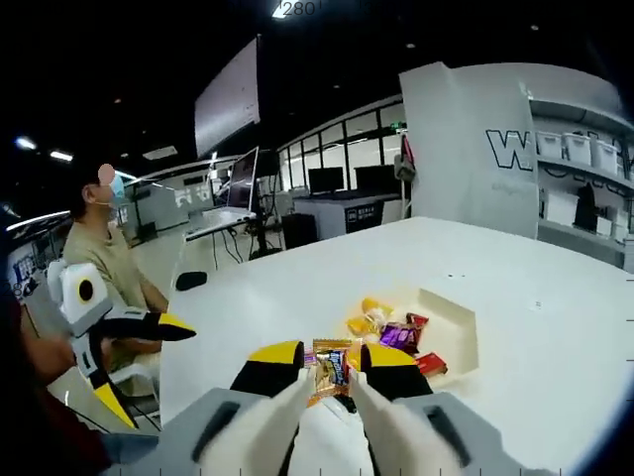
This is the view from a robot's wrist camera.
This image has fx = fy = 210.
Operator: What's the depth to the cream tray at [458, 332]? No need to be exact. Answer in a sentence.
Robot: Measured from the camera, the cream tray at [458, 332] is 254 mm away.
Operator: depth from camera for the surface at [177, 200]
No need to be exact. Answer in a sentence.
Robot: The camera sees the surface at [177, 200] at a depth of 4521 mm.
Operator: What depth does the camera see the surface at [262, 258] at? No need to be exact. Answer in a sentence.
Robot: Relative to the camera, the surface at [262, 258] sits at a depth of 660 mm.
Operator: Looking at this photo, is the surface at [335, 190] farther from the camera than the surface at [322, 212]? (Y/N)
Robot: Y
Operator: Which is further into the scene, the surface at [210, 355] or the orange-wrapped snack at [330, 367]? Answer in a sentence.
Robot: For the surface at [210, 355] versus the orange-wrapped snack at [330, 367], the deeper object is the surface at [210, 355].
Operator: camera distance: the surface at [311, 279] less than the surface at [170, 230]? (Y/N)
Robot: Y
